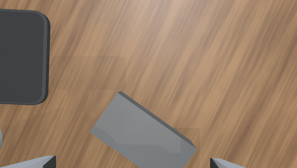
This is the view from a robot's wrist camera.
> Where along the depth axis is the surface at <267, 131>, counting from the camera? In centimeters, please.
Roughly 17.7 cm.
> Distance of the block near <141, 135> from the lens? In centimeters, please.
Roughly 15.5 cm.
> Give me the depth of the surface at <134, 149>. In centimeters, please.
Roughly 15.5 cm.
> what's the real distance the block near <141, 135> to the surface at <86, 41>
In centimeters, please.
Roughly 8.8 cm.
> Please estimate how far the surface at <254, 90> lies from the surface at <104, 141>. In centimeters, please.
Roughly 12.8 cm.
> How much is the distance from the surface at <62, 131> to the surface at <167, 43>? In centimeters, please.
Roughly 11.3 cm.
